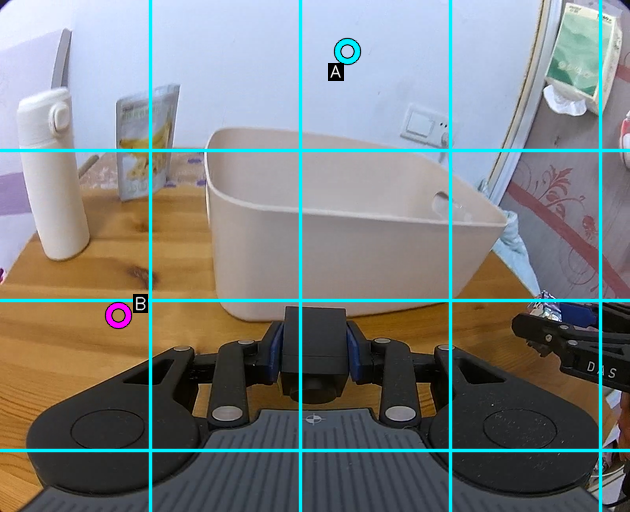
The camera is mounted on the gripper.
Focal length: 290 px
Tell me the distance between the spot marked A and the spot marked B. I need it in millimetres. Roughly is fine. 617 millimetres.
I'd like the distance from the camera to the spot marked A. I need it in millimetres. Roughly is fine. 505 millimetres.
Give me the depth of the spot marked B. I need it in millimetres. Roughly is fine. 213 millimetres.
